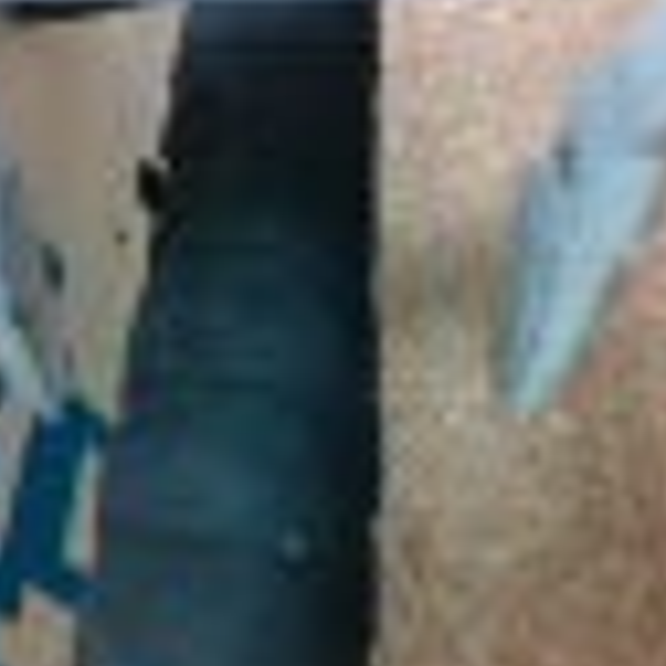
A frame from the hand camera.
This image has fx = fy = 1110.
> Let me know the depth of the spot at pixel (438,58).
14.7 inches
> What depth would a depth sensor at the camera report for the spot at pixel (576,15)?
14.1 inches
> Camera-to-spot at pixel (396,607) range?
10.6 inches
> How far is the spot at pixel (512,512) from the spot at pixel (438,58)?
6.7 inches
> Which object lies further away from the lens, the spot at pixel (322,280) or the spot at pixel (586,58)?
the spot at pixel (586,58)
